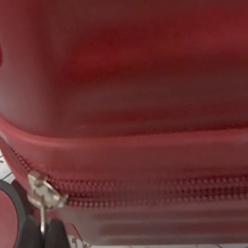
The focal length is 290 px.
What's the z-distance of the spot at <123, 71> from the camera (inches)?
Depth: 2.7 inches.
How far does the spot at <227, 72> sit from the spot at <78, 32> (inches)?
I'd say 1.3 inches.
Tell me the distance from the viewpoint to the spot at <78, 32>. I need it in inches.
I'd estimate 2.3 inches.
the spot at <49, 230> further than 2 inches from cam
yep
